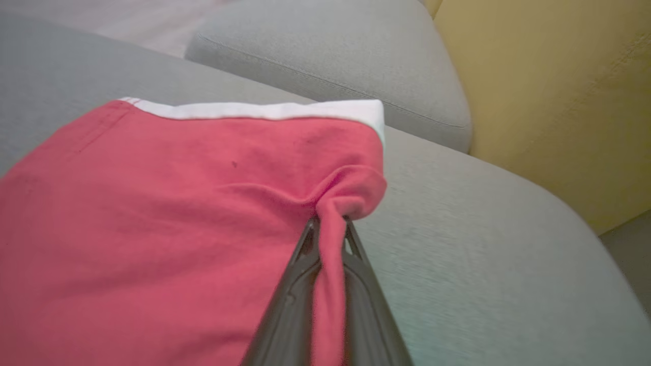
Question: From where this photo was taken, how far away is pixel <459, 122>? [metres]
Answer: 0.461 m

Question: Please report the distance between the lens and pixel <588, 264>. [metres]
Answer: 0.234 m

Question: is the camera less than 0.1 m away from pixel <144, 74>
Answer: No

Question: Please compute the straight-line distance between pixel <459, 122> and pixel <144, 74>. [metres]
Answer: 0.480 m

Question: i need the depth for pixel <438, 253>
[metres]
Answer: 0.182 m

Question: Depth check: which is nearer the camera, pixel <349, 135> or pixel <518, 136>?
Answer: Pixel <349, 135>

